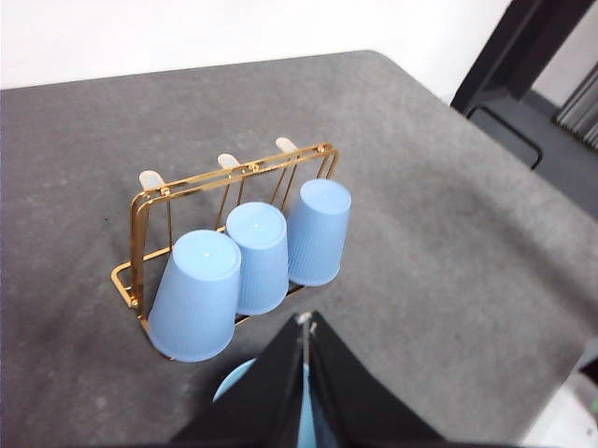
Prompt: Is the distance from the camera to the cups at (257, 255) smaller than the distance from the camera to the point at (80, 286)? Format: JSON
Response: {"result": true}

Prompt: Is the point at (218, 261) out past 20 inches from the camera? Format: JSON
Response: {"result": false}

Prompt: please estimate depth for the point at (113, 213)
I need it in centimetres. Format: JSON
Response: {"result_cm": 54.6}

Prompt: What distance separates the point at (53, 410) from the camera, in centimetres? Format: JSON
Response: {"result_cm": 38.4}

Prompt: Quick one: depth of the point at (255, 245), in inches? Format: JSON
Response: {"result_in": 15.3}

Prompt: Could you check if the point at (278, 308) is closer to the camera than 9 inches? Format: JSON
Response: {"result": false}

